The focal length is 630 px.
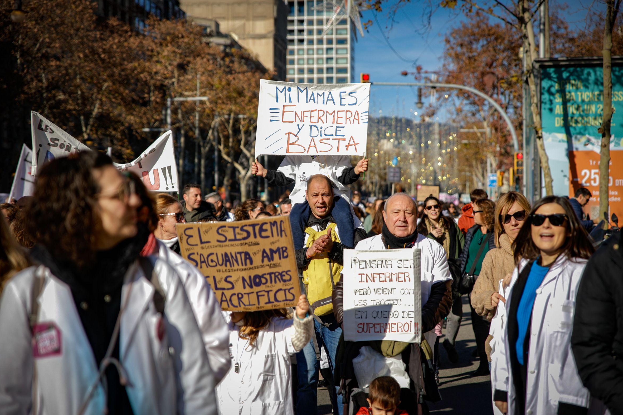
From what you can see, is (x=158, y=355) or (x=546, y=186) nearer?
(x=158, y=355)

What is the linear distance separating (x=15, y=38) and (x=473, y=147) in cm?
3093

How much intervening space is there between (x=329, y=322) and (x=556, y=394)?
223cm

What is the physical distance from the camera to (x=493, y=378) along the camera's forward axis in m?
3.74

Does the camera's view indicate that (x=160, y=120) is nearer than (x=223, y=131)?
Yes

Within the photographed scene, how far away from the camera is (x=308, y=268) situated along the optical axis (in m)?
5.18

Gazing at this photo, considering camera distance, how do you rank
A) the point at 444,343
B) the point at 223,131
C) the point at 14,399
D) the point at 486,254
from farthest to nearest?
the point at 223,131 > the point at 444,343 > the point at 486,254 > the point at 14,399

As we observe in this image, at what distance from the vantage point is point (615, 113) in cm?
1364

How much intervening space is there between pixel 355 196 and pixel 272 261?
14399 mm

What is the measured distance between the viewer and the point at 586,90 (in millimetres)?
13744

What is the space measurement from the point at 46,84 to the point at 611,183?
812 inches

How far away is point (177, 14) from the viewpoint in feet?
214

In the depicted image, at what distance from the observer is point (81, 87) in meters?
26.7

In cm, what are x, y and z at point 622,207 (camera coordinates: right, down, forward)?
(650, 0, 1321)

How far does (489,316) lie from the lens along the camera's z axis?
15.3ft

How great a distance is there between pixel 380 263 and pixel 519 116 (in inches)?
1252

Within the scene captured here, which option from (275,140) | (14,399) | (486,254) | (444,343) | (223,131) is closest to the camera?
(14,399)

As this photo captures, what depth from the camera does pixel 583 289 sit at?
9.35 feet

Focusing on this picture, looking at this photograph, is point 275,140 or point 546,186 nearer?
point 275,140

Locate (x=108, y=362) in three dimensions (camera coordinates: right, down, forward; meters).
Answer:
(-0.69, 0.53, 2.17)

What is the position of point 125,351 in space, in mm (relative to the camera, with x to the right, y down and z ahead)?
(-643, 498, 2191)

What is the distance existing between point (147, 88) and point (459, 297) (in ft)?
103

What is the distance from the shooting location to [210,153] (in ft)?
195
